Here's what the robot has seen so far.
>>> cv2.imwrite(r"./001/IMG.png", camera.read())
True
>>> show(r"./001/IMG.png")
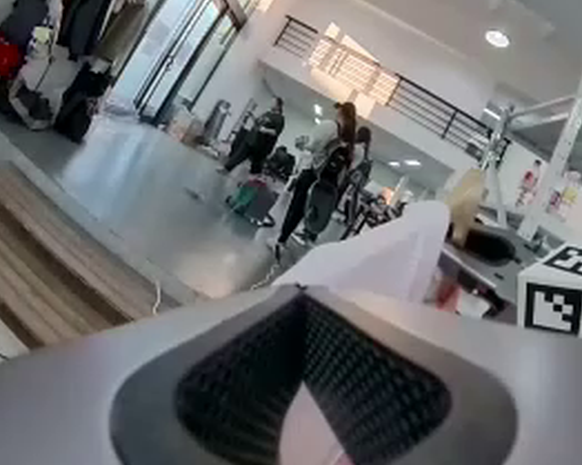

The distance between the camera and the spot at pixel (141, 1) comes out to 2.43 m.
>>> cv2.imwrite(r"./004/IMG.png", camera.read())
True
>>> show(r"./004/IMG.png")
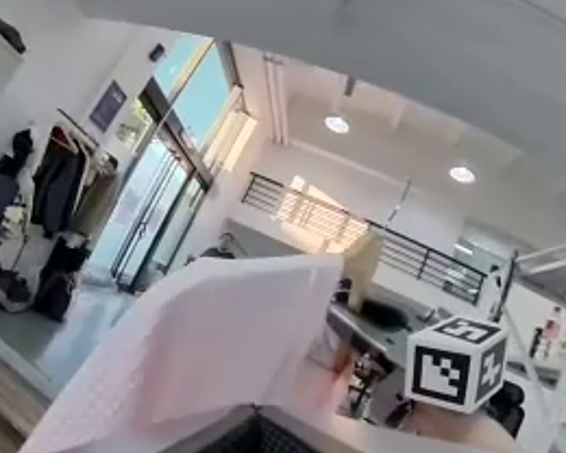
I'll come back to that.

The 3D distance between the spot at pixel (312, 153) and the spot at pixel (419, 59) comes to 4.82 m.
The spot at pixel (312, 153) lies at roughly 6.57 m from the camera.
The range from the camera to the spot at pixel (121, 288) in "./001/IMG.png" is 1.61 m.
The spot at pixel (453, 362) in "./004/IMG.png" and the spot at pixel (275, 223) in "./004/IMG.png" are 6.13 m apart.
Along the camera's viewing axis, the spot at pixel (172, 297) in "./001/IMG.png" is 1.82 m out.
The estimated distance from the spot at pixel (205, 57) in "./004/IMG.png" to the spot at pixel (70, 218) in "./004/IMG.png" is 3.45 m.
